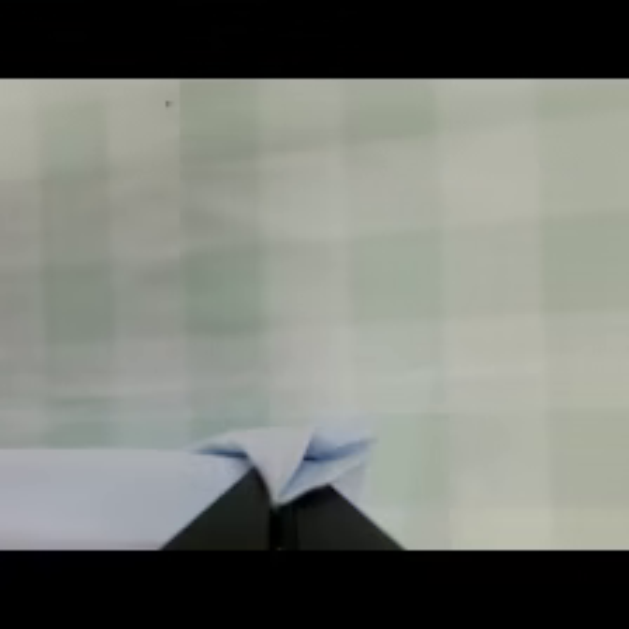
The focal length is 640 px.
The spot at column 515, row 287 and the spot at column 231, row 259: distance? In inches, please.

5.0in

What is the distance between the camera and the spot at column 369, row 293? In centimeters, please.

28.7cm

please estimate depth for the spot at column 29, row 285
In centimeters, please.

33.2cm

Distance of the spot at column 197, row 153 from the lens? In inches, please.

12.2in

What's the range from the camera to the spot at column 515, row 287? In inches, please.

10.7in

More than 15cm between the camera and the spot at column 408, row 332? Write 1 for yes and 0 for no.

1

